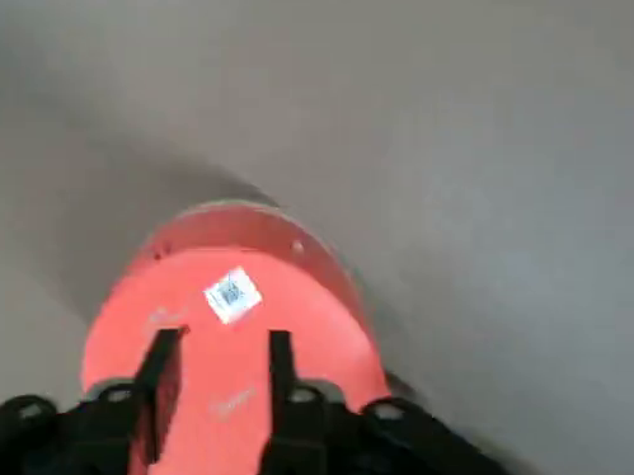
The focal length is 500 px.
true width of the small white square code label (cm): 2.7
